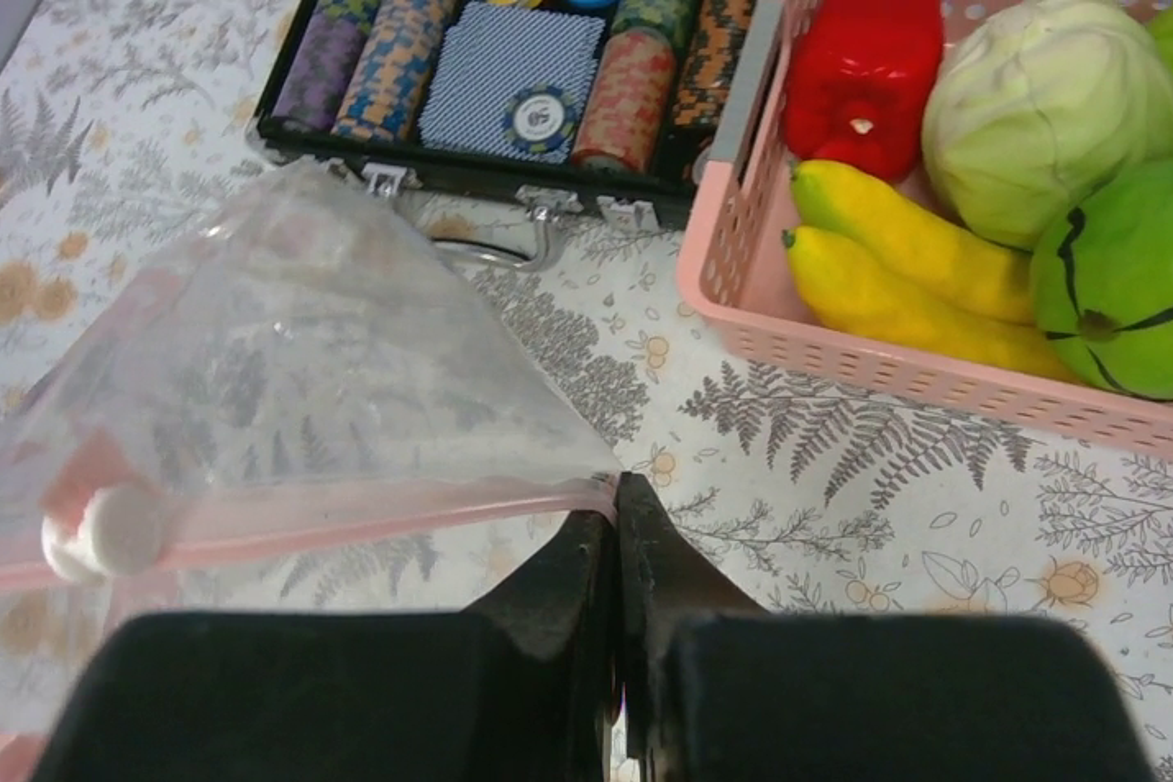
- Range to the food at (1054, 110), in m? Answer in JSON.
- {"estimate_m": 0.248}
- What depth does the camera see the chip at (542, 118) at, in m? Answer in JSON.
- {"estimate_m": 0.378}
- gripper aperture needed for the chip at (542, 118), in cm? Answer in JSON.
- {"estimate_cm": 4.0}
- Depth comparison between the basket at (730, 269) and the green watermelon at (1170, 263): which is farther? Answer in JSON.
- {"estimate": "basket"}
